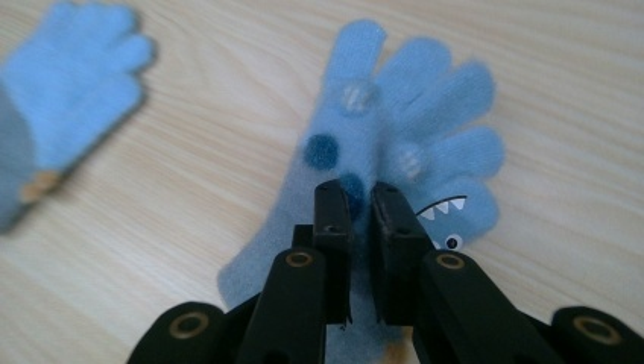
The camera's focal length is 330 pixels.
which one is more distant the patterned glove at (395, 137) or the point at (415, 25)
Tell me briefly. Answer: Farther: the point at (415, 25)
What's the distance to the point at (526, 178) from the camera position in m? Tell me briefly. Answer: I'd estimate 0.153 m.
Has the point at (432, 202) got more than 0.2 m of space between it and the camera? Answer yes or no. Answer: no
depth of the point at (149, 226)
Use m. Tell me briefly. Answer: The camera is 0.167 m from the point at (149, 226).
what is distance of the point at (587, 112) to the camera
Use m. Tell me briefly. Answer: 0.157 m or so.
Say how far the patterned glove at (395, 137) is from the point at (415, 25). Use m. Tell me briefly. Answer: Somewhere around 0.109 m.
I want to know how far the point at (587, 112) is from the point at (149, 226). Use m. Tell me briefly. Answer: It's about 0.222 m.
How far does the point at (169, 61) lie from the point of view of this shot in m? Tell me briefly. Answer: I'd estimate 0.188 m.
